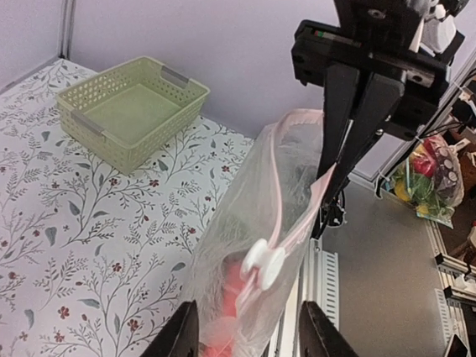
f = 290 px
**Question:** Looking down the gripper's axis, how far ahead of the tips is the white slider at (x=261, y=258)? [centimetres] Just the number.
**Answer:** 1.9

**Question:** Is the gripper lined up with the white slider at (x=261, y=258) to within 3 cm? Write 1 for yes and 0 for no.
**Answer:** 1

